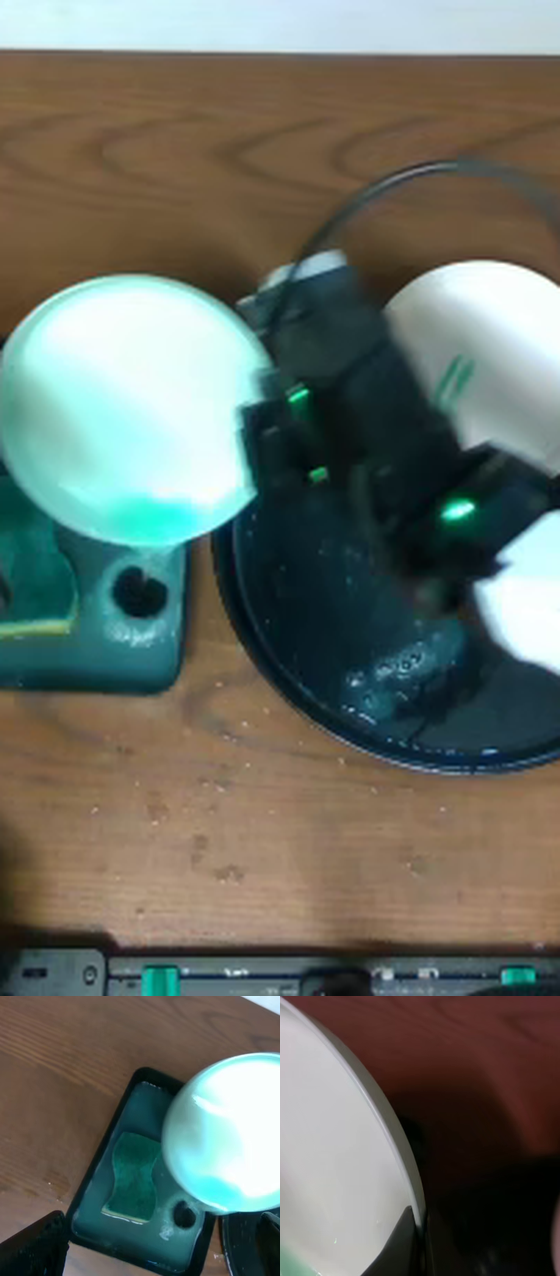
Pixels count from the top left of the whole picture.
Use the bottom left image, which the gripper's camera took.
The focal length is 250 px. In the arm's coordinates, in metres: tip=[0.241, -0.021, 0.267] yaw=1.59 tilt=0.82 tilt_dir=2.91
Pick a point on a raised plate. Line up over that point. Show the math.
Raised plate: pixel (253, 1140)
Where the gripper would land: (108, 1223)
Error right in the image ~ 0.135 m
Error up in the image ~ 0.086 m
Image right, in the arm's axes = (cos(yaw), sin(yaw)) = (cos(1.59), sin(1.59)) = (-0.019, 1.000)
Image up, in the arm's axes = (-sin(yaw), cos(yaw)) = (-1.000, -0.019)
Move = error right * image right + error up * image up = 0.135 * (-0.019, 1.000) + 0.086 * (-1.000, -0.019) = (-0.089, 0.133) m
Target = tip + move = (0.241, -0.021) + (-0.089, 0.133) = (0.152, 0.112) m
Length of the move = sqrt((-0.089)**2 + 0.133**2) = 0.160 m
Lined up to begin with (within 0.02 m)? 0.160 >= 0.02, so no
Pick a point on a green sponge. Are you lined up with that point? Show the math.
Green sponge: pixel (133, 1175)
Where the gripper would land: (108, 1223)
Error right in the image ~ 0.029 m
Error up in the image ~ 0.066 m
Image right, in the arm's axes = (cos(yaw), sin(yaw)) = (cos(1.59), sin(1.59)) = (-0.019, 1.000)
Image up, in the arm's axes = (-sin(yaw), cos(yaw)) = (-1.000, -0.019)
Move = error right * image right + error up * image up = 0.029 * (-0.019, 1.000) + 0.066 * (-1.000, -0.019) = (-0.067, 0.028) m
Target = tip + move = (0.241, -0.021) + (-0.067, 0.028) = (0.174, 0.007) m
Length of the move = sqrt((-0.067)**2 + 0.028**2) = 0.073 m
Lined up (within 0.02 m)? 0.073 >= 0.02, so no
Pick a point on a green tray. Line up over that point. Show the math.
Green tray: pixel (138, 1075)
Where the gripper would land: (108, 1223)
Error right in the image ~ 0.028 m
Error up in the image ~ 0.226 m
Image right, in the arm's axes = (cos(yaw), sin(yaw)) = (cos(1.59), sin(1.59)) = (-0.019, 1.000)
Image up, in the arm's axes = (-sin(yaw), cos(yaw)) = (-1.000, -0.019)
Move = error right * image right + error up * image up = 0.028 * (-0.019, 1.000) + 0.226 * (-1.000, -0.019) = (-0.227, 0.024) m
Target = tip + move = (0.241, -0.021) + (-0.227, 0.024) = (0.014, 0.003) m
Length of the move = sqrt((-0.227)**2 + 0.024**2) = 0.228 m
Lined up to begin with (within 0.02 m)? 0.228 >= 0.02, so no
